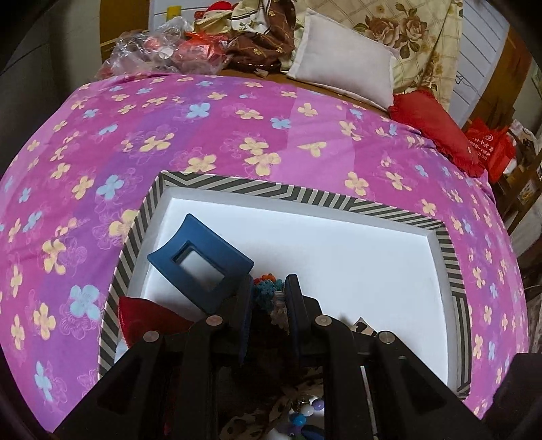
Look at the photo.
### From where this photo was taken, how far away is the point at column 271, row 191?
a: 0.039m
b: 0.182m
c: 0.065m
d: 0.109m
b

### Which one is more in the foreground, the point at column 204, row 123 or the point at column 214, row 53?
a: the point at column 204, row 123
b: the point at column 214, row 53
a

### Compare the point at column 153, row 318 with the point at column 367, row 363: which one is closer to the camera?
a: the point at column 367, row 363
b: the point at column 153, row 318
a

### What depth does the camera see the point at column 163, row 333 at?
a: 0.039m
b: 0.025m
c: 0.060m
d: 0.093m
d

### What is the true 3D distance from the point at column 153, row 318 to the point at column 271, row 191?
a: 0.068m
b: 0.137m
b

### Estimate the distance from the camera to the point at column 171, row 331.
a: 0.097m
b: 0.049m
a

